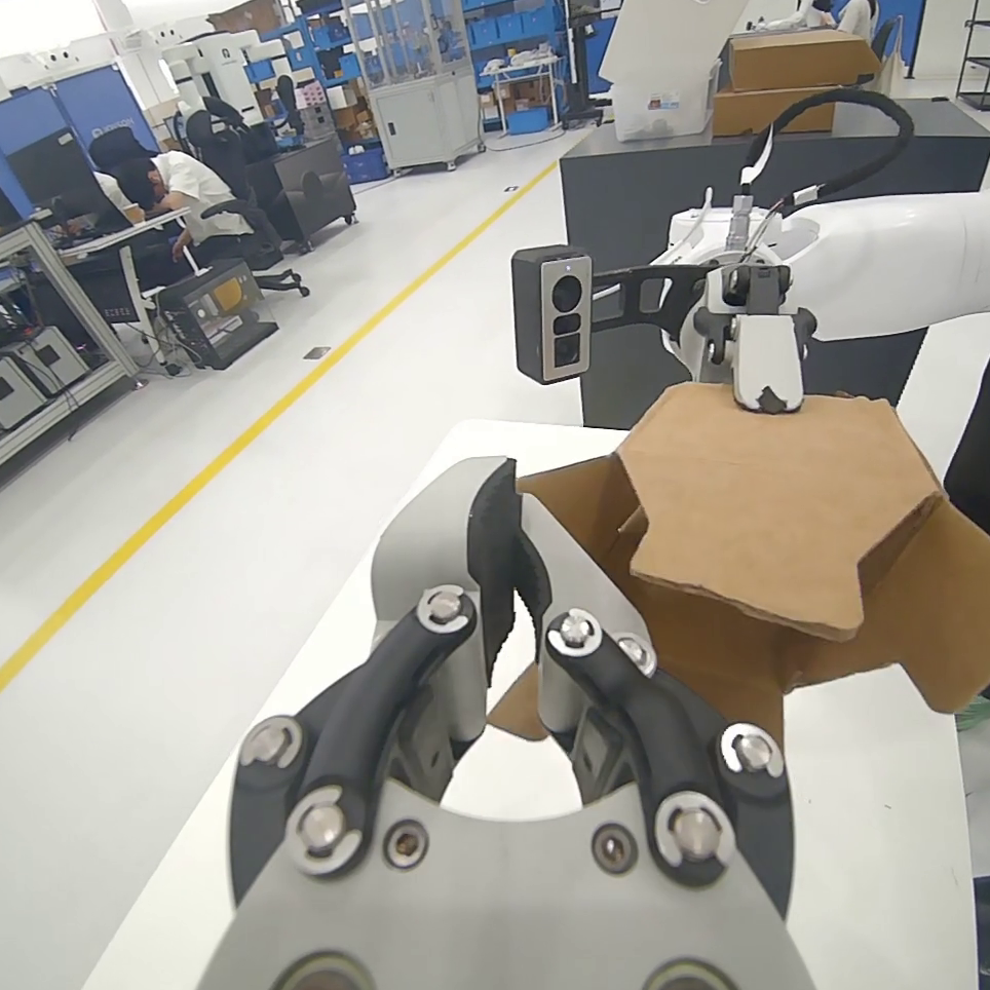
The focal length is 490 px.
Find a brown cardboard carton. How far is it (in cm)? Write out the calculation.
Pixel: (806, 58)
Edge pixels: (731, 64), (875, 54)
Size in pixels = sqrt((875 - 731)^2 + (64 - 54)^2) = 144 px
Real size ≈ 23.2 cm
Distance = focal length * real size / size in pixels = 490 * 23.2 / 144 = 78.9 cm
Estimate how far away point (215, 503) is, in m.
1.81
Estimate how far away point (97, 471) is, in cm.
213.1
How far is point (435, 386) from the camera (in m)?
2.11
